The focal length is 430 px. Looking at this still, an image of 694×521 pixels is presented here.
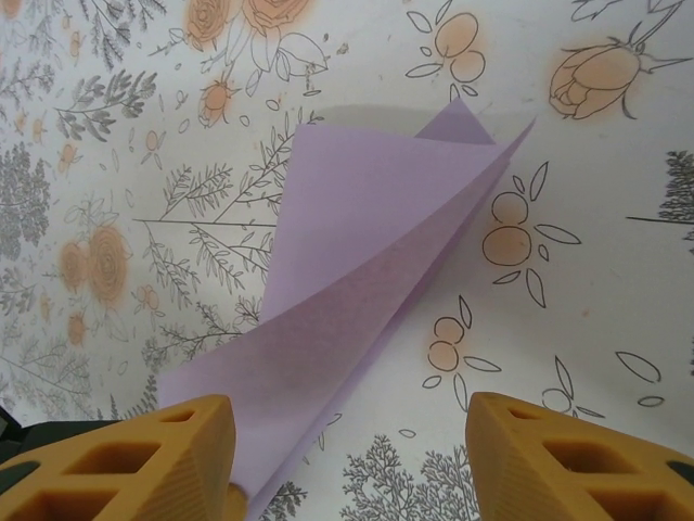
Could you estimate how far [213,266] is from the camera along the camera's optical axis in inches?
7.24

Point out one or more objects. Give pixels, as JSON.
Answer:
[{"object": "creased sheet", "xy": [358, 270]}]

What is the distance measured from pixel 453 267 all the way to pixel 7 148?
34.9 cm

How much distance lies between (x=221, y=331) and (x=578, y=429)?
14.4cm

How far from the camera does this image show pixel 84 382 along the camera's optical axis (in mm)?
257

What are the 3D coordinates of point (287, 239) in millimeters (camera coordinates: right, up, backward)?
(-22, 7, -157)

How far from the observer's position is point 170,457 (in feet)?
0.218

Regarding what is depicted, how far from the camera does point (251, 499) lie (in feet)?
0.470

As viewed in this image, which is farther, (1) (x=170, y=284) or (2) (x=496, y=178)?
(1) (x=170, y=284)

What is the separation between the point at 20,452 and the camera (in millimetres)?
131

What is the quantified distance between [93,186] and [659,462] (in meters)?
0.271

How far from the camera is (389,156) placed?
0.131 metres

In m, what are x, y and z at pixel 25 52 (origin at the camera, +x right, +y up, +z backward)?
(-0.218, 0.140, -0.286)

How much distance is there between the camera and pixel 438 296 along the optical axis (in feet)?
0.415

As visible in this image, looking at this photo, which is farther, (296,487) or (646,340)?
(296,487)

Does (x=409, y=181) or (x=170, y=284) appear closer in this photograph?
(x=409, y=181)

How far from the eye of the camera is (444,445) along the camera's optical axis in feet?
0.418

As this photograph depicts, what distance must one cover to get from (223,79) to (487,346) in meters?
0.145
